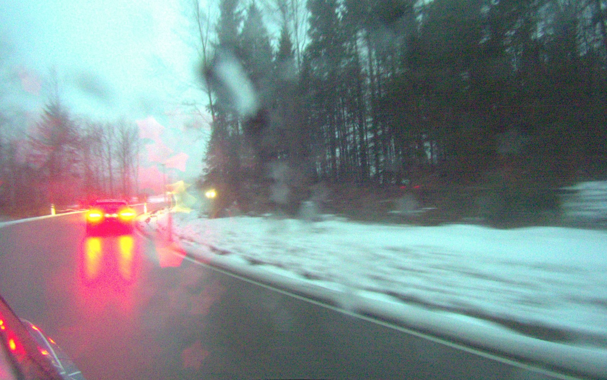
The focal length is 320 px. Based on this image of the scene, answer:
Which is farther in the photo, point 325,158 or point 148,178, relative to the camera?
point 325,158

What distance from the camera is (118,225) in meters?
12.8

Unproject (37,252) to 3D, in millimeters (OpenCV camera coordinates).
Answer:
(-7369, 1743, 8879)

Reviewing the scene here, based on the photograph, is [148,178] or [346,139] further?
[346,139]

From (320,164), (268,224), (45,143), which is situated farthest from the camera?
(45,143)

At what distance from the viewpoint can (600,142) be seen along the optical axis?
14.3 m

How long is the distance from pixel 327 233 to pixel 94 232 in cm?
960

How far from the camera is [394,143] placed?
22.7 metres

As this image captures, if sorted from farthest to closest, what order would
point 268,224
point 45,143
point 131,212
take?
1. point 45,143
2. point 131,212
3. point 268,224

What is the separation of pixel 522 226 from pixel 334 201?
9.61 metres

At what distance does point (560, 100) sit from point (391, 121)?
9.23 m

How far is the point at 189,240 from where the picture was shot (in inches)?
494

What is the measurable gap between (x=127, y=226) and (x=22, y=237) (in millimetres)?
4033

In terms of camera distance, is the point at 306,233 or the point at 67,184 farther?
the point at 67,184

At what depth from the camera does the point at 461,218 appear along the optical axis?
285 inches

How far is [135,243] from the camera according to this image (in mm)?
10903

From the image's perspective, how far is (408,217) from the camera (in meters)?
8.87

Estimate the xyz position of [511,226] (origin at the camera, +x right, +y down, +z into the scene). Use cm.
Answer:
(433, 73, 641)

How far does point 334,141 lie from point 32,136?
47189 mm

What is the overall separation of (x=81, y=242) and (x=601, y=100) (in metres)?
22.9

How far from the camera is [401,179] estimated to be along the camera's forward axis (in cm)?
3601

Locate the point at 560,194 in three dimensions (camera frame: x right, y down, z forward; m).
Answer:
(7.24, 0.15, 8.75)

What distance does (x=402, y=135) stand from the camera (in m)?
24.1
